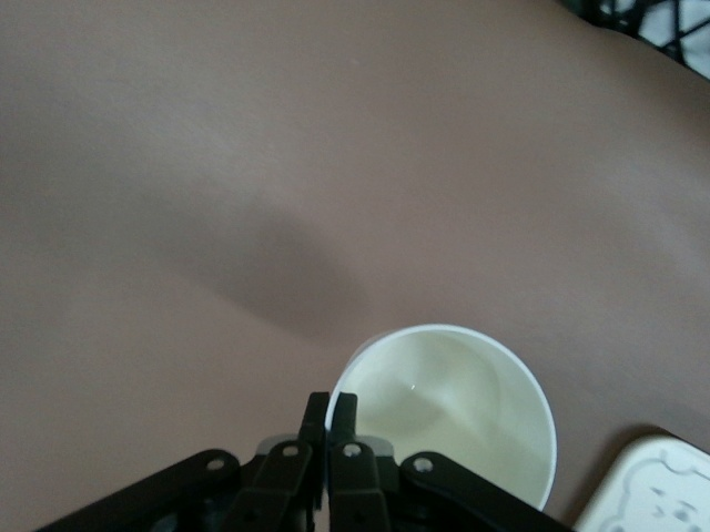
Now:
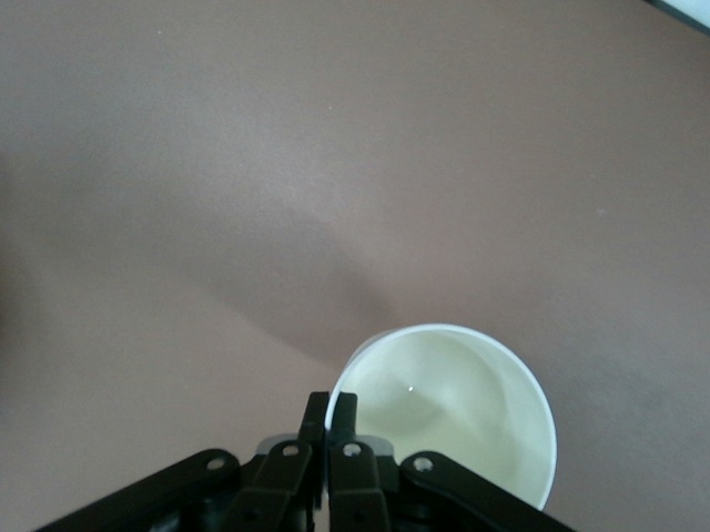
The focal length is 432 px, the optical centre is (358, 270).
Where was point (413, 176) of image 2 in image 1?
[195, 36]
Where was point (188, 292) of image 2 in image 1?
[1, 146]
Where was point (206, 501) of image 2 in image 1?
on the gripper
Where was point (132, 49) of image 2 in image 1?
out of view
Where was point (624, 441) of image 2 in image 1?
[383, 260]
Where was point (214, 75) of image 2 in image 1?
out of view
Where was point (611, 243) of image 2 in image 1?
[364, 89]
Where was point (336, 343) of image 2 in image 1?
[137, 187]
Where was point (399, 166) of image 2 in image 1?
[183, 27]
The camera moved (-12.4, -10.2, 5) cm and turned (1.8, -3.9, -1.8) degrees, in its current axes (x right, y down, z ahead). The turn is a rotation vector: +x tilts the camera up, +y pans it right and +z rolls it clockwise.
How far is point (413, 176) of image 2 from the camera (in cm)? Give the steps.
Match in image 1: (195, 36)
Lens distortion: small
Corrected for the turn = (195, 36) rotated by (-1.8, 3.9, 1.8) degrees = (237, 54)
Parallax in x = 237 − 413 = -176 px
Pixels from centre = 237 − 358 = -121 px
Depth = (focal length × move right − pixels from centre × move ahead) / parallax = (432 × (-12.4) − (-121) × 5) / (-176) = (-5356.8 − (-605)) / (-176) = -4751.8 / (-176) = 27.0 cm
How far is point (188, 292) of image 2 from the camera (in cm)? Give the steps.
Match in image 1: (1, 146)
Lens distortion: small
Corrected for the turn = (1, 146) rotated by (-1.8, 3.9, 1.8) degrees = (54, 156)
Parallax in y = 156 − 292 = -136 px
Pixels from centre = 156 − 270 = -114 px
Depth = (focal length × move down − pixels from centre × move ahead) / parallax = (432 × (-10.2) − (-114) × 5) / (-136) = (-4406.4 − (-570)) / (-136) = -3836.4 / (-136) = 28.2 cm
